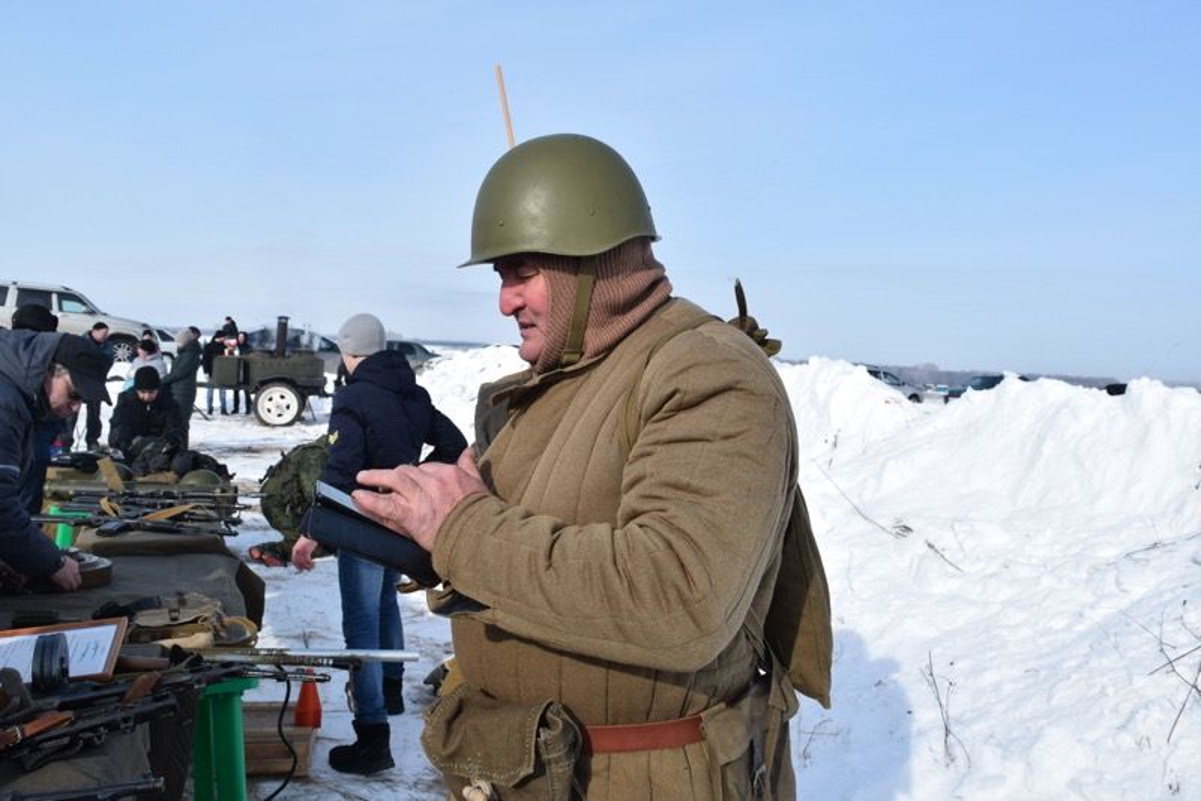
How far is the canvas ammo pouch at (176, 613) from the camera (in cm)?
366.4
